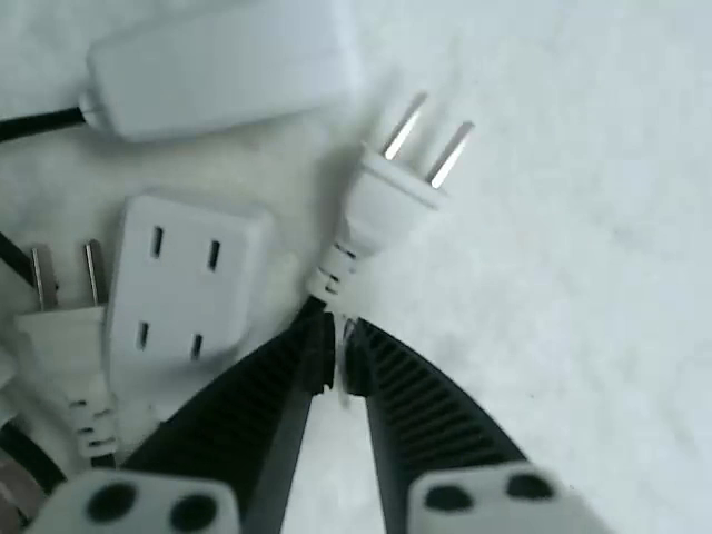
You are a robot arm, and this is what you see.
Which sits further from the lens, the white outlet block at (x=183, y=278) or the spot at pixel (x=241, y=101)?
The white outlet block at (x=183, y=278).
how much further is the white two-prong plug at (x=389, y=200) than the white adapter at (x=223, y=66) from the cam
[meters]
0.024 meters.
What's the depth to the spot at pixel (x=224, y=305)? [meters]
0.113 meters.
